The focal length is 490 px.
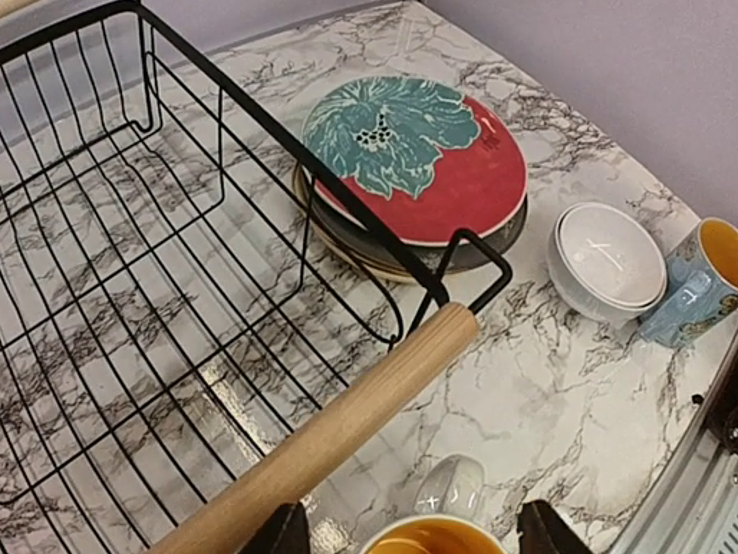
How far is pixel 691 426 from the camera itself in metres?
0.377

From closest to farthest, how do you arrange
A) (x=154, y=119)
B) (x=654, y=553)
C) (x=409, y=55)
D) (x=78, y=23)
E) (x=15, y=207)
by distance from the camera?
(x=654, y=553) < (x=78, y=23) < (x=15, y=207) < (x=154, y=119) < (x=409, y=55)

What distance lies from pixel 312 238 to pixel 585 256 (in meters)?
0.258

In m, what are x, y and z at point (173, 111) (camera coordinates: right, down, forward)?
(-0.231, -0.191, 0.514)

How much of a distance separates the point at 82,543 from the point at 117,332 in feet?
0.563

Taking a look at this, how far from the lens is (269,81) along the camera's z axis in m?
0.560

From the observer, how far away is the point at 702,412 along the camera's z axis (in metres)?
0.386

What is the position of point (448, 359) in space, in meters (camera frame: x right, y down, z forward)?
(0.029, 0.030, 0.174)

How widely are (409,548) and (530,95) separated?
0.582 meters

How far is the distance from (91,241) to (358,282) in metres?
0.257

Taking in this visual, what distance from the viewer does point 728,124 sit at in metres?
0.480

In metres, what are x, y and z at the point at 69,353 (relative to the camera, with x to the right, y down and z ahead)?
(-0.248, 0.063, 0.347)

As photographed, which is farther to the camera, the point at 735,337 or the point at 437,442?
the point at 735,337

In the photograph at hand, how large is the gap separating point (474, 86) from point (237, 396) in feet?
1.623

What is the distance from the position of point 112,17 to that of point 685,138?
0.749 meters

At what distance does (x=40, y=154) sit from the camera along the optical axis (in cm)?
45.8

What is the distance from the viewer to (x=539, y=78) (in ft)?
2.223

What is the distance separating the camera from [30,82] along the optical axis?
451mm

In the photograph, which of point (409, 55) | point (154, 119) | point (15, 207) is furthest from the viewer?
point (409, 55)

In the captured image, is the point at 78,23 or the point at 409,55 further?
the point at 409,55

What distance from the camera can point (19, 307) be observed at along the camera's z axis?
36.2cm

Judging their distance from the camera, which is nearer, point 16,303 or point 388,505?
point 388,505

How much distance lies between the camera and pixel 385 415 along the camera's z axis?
0.527ft
